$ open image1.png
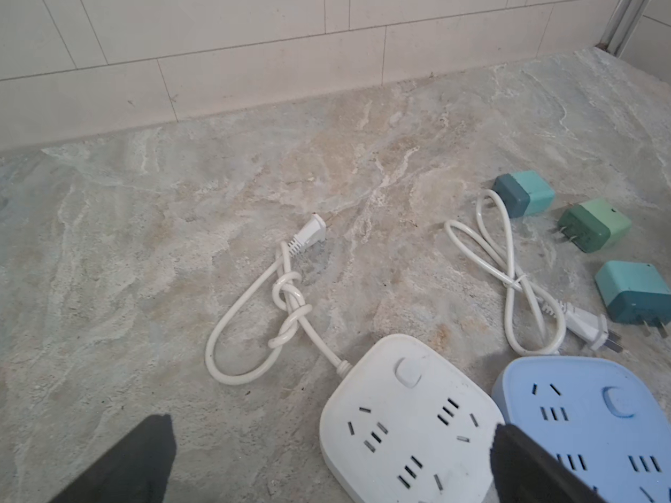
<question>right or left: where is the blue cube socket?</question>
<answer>right</answer>
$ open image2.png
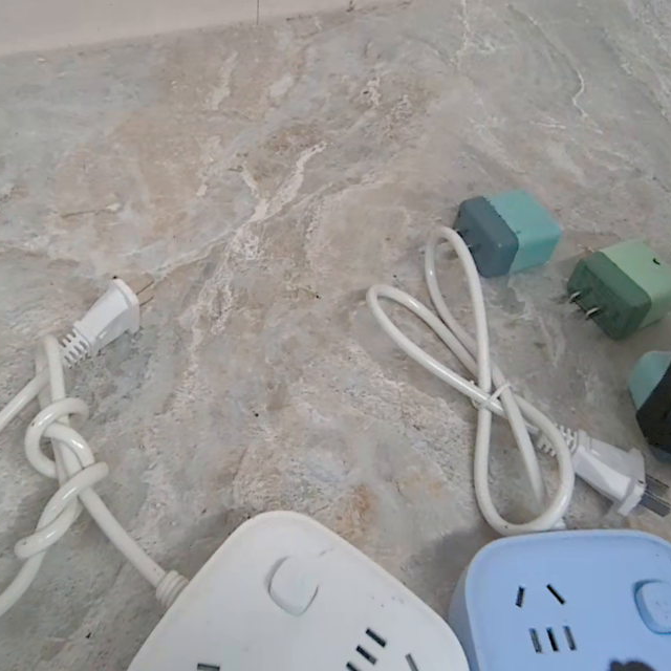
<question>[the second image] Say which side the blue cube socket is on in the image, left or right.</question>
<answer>right</answer>
